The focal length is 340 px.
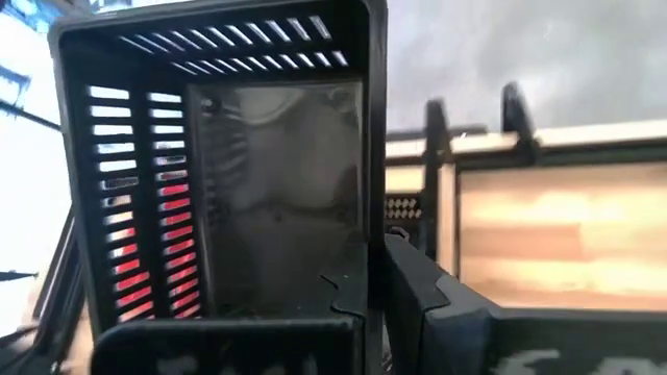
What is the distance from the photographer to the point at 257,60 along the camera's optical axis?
15.4 centimetres

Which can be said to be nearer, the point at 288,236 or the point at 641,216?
the point at 288,236

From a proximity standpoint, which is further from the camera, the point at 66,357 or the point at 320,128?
the point at 66,357

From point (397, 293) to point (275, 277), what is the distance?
4.77 inches

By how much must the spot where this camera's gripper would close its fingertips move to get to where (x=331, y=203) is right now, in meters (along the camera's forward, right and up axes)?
(0.063, -0.014, 0.011)

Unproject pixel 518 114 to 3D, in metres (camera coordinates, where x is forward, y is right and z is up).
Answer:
(0.352, 0.188, 0.078)

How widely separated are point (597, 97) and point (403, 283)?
1.428 metres

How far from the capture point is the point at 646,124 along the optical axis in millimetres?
333

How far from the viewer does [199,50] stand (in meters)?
0.146

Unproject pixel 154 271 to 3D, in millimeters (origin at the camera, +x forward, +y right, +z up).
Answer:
(166, -91, -41)

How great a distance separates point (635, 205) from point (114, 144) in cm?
42.2

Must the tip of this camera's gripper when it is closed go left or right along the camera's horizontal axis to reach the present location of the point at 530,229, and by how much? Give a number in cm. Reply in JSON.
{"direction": "right", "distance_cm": 19.0}

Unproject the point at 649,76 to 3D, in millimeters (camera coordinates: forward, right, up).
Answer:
(1106, 1024, 370)

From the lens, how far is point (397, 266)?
79 millimetres

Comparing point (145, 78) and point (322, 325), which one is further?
point (145, 78)

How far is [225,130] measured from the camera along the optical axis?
0.596ft

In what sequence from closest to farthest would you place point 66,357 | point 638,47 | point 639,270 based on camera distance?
point 639,270 < point 66,357 < point 638,47

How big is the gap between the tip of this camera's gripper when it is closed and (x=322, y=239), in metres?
0.069

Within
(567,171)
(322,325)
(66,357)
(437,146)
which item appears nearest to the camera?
(322,325)

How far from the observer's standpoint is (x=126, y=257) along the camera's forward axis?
0.154 metres

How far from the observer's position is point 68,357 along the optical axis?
22.78 inches

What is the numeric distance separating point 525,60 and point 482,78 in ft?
0.545

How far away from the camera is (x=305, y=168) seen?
174mm

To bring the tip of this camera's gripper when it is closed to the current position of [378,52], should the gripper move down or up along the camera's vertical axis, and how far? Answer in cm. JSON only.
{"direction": "up", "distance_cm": 5.8}

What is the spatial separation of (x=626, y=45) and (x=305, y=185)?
1505mm

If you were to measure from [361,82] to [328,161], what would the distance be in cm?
4.1

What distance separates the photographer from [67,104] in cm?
13.4
